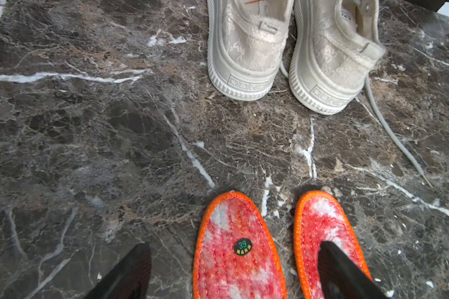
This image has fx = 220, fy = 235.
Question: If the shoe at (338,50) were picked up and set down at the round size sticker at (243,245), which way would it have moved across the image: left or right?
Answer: left

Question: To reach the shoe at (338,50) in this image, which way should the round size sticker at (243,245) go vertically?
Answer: up

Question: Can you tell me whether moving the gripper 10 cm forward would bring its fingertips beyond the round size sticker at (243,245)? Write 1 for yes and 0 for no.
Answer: 1

